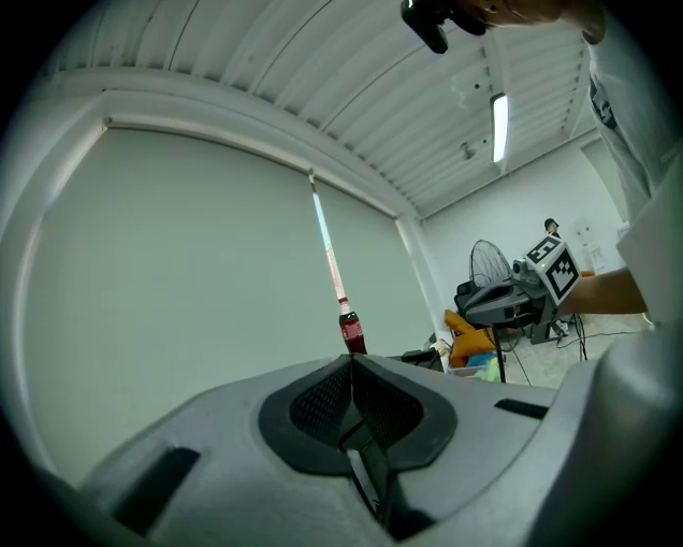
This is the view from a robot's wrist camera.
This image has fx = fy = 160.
Checking: how far is the surface at (459, 349) from the surface at (403, 274), in meters? No need to be exact.
approx. 1.2m
How far is the surface at (231, 346) from me, looking through this camera, in meters? No need to be exact.
approx. 0.6m
Who is nearer to the camera, the surface at (323, 278) or the surface at (403, 274)?
the surface at (323, 278)
The surface at (409, 232) and the surface at (381, 209): distance, in meters? No need to be exact.
approx. 0.6m
What distance is the surface at (381, 209) from the camera at, in meters? No need to be exact.
approx. 2.4m
